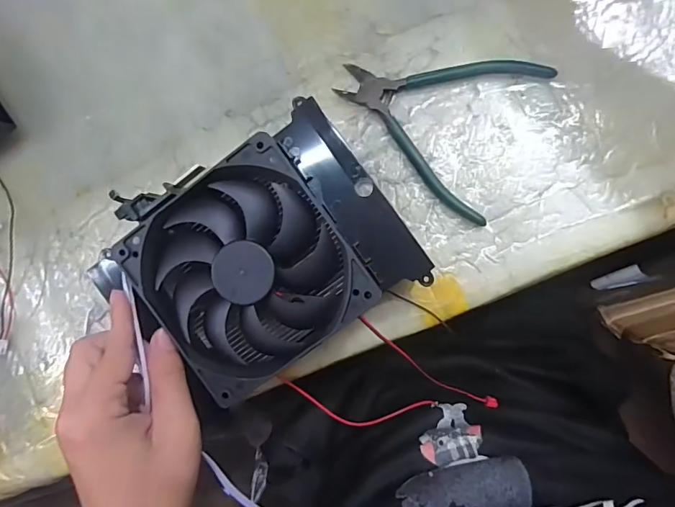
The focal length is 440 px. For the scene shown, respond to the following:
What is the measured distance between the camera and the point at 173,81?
355mm

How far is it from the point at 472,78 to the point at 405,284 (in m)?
0.158

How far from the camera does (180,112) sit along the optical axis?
35.5 centimetres

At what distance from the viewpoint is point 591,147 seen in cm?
30.8

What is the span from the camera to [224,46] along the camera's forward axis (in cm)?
34.9

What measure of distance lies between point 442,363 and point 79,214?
0.388m

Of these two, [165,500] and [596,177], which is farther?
[596,177]

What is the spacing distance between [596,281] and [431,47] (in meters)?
0.605

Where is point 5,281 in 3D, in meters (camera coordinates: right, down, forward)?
(-0.290, 0.024, 0.384)

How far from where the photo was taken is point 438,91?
32.7 cm

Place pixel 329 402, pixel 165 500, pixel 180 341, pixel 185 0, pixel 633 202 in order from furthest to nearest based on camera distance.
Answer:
pixel 329 402
pixel 185 0
pixel 633 202
pixel 180 341
pixel 165 500

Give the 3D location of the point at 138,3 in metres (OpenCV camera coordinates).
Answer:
(-0.160, -0.201, 0.354)

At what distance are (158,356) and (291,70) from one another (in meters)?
0.231

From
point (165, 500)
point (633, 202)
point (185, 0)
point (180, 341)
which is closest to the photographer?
point (165, 500)

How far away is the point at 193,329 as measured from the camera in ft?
0.885

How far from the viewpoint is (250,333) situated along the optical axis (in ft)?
0.877

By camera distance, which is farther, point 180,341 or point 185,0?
point 185,0

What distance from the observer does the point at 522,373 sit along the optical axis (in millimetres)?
460

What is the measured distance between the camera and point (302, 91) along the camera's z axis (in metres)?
0.343

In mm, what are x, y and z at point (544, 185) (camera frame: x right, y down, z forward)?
(147, -48, 313)

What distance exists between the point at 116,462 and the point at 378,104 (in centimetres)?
27.9

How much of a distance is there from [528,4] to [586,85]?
72 mm

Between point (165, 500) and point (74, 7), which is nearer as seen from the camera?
point (165, 500)
